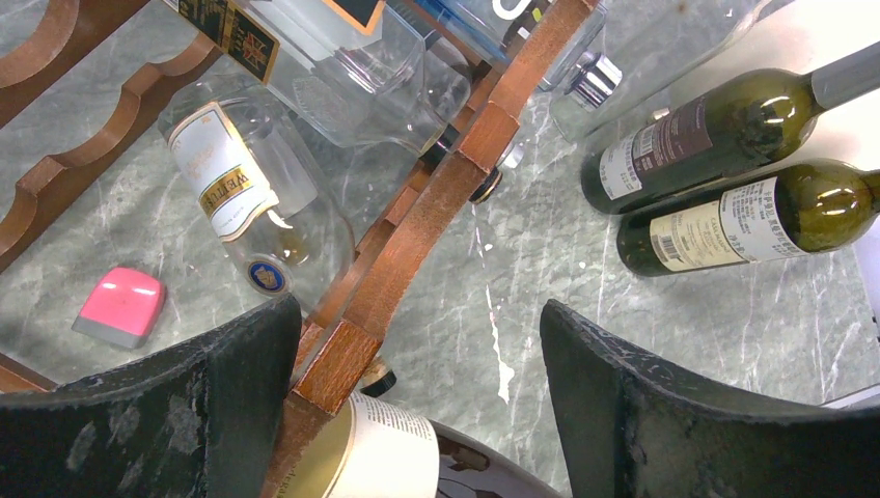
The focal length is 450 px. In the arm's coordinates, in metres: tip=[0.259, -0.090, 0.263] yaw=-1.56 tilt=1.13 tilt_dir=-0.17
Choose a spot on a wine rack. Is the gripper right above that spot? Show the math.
Wine rack: pixel (340, 344)
Where the gripper would land: (326, 328)
Offset right in the picture ≈ -0.024 m, after correcting for the viewing angle (in raw pixels, the point is right of the landing spot)
Offset up in the picture ≈ -0.014 m
Picture right, in the arm's axes = (cos(yaw), sin(yaw)) = (cos(-1.56), sin(-1.56)) = (0.011, -1.000)
Picture up, in the arm's axes = (-sin(yaw), cos(yaw)) = (1.000, 0.011)
Move = offset right · picture right + offset up · picture up = -0.024 · (0.011, -1.000) + (-0.014) · (1.000, 0.011) = (-0.014, 0.024) m
Target = tip + move = (0.259, -0.090) + (-0.014, 0.024) = (0.245, -0.066) m
Distance to move = √((-0.014)² + 0.024²) = 0.028 m
Lined up (within 0.02 m)? 0.028 ≥ 0.02, so no
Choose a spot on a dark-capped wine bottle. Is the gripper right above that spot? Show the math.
Dark-capped wine bottle: pixel (383, 453)
Where the gripper would land: (326, 328)
Offset right in the picture ≈ 0.004 m
Offset up in the picture ≈ -0.061 m
Picture right, in the arm's axes = (cos(yaw), sin(yaw)) = (cos(-1.56), sin(-1.56)) = (0.011, -1.000)
Picture up, in the arm's axes = (-sin(yaw), cos(yaw)) = (1.000, 0.011)
Move = offset right · picture right + offset up · picture up = 0.004 · (0.011, -1.000) + (-0.061) · (1.000, 0.011) = (-0.061, -0.005) m
Target = tip + move = (0.259, -0.090) + (-0.061, -0.005) = (0.198, -0.095) m
Distance to move = √((-0.061)² + (-0.005)²) = 0.061 m
Lined up (within 0.02 m)? 0.061 ≥ 0.02, so no
